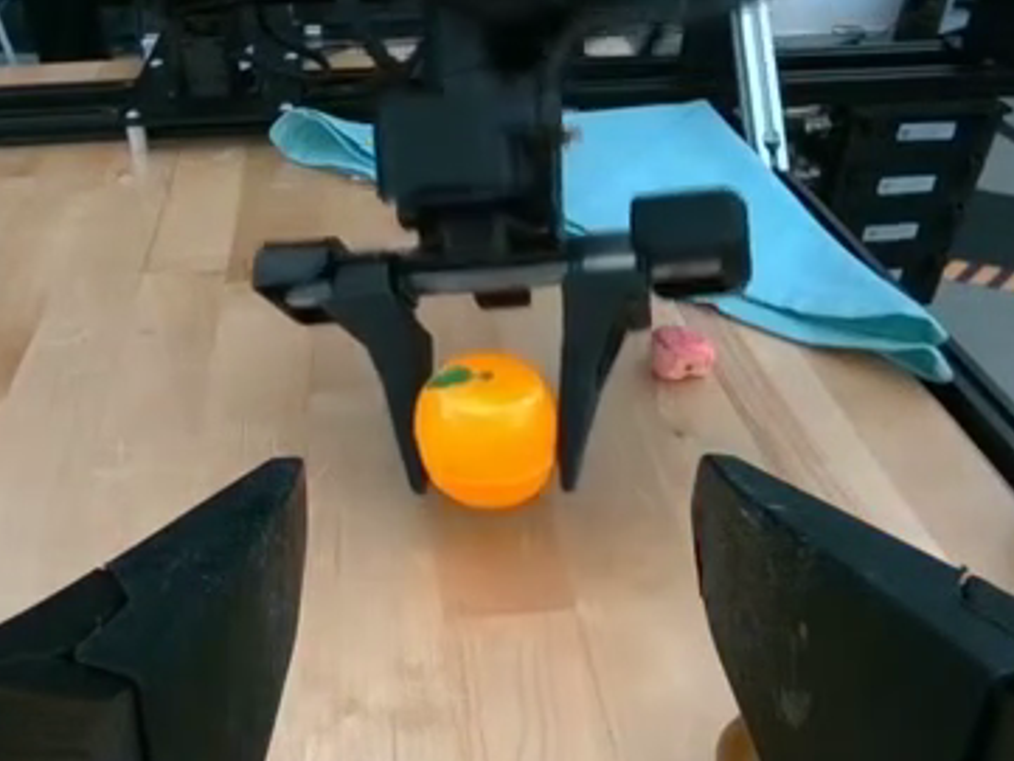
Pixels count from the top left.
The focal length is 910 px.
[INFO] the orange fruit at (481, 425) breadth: 1.9 in
